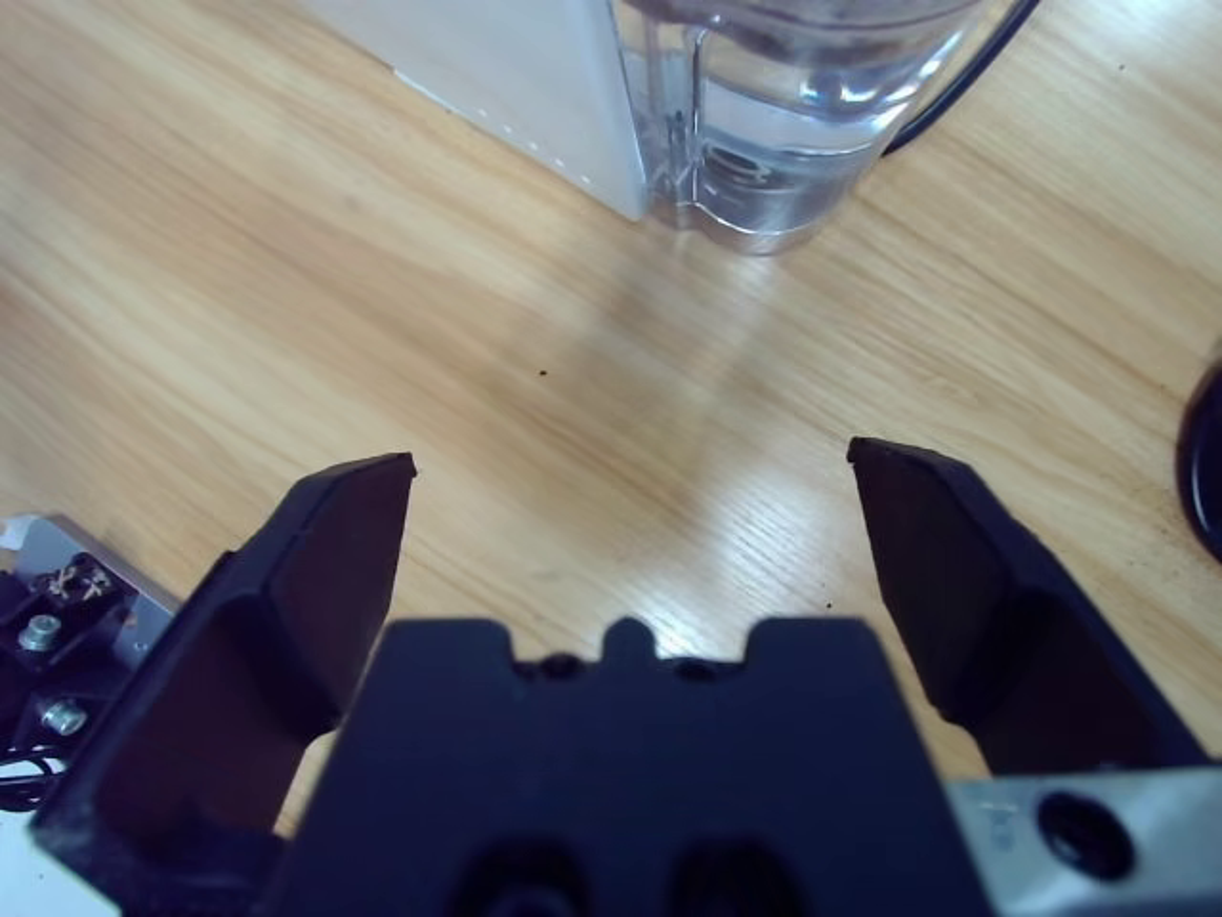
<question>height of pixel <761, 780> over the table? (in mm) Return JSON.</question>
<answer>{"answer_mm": 205}</answer>
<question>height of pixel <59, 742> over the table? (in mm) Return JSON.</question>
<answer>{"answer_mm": 39}</answer>
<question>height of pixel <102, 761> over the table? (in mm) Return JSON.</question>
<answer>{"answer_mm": 204}</answer>
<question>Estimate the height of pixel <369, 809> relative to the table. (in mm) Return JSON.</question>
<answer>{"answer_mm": 210}</answer>
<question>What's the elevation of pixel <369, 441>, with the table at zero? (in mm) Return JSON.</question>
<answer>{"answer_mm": 0}</answer>
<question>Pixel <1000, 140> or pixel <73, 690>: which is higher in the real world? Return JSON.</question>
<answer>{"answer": "pixel <73, 690>"}</answer>
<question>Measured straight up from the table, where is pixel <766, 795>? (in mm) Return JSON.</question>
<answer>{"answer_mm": 206}</answer>
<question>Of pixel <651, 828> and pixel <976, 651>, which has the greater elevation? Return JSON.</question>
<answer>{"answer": "pixel <651, 828>"}</answer>
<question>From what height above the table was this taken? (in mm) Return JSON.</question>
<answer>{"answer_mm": 247}</answer>
